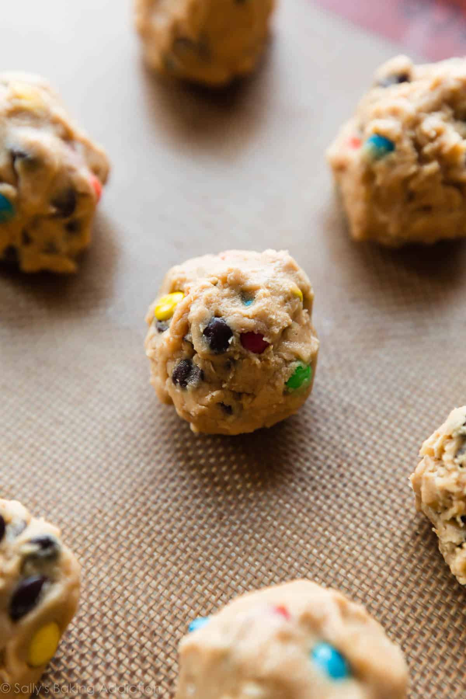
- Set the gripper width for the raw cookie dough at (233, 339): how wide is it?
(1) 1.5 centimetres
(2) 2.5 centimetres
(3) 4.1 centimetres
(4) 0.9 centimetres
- 3
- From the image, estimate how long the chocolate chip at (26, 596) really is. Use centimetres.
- 1.1 centimetres
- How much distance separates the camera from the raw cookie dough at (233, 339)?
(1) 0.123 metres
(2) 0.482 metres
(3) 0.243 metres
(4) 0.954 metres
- 3
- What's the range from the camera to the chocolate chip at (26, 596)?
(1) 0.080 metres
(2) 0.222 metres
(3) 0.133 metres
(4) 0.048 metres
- 2
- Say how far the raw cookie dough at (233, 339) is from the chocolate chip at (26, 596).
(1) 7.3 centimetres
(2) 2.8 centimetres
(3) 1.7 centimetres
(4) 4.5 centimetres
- 1
